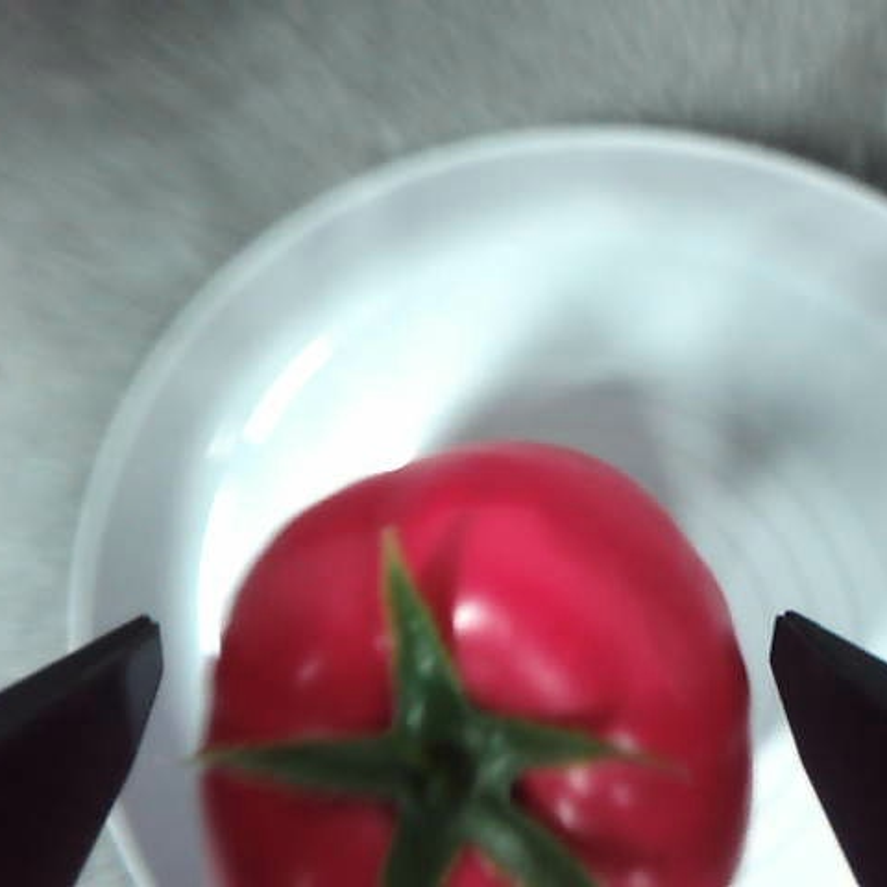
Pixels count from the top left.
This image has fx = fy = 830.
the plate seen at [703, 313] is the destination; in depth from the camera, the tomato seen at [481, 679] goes farther
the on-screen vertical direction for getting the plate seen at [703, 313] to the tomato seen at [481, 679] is down
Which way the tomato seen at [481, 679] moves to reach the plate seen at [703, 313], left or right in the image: right.
